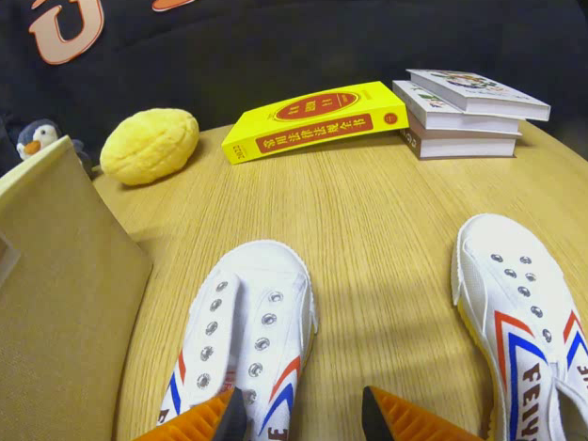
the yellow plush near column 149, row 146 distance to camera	42cm
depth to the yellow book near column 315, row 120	40cm
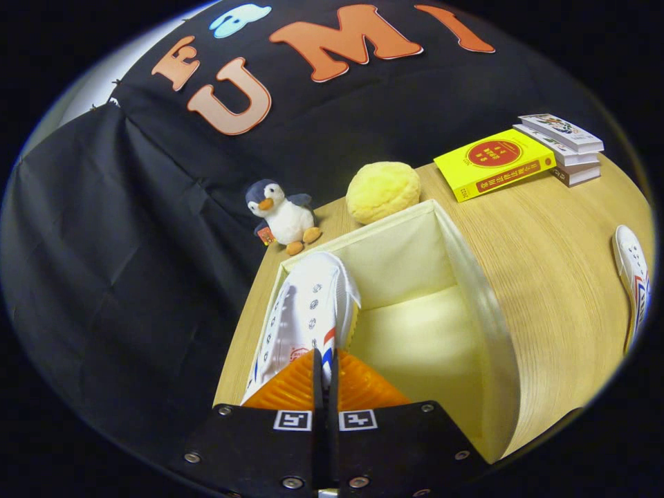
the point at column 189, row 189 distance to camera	82cm
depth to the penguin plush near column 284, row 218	58cm
